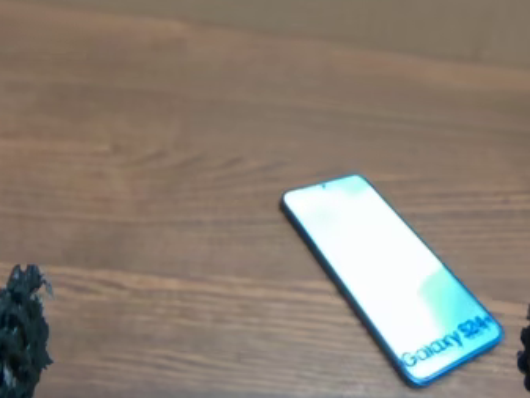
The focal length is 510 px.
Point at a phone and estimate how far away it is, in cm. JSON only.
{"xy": [433, 326], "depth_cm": 30.2}
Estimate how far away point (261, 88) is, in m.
0.513
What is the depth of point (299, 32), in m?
0.632
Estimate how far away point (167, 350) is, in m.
0.271
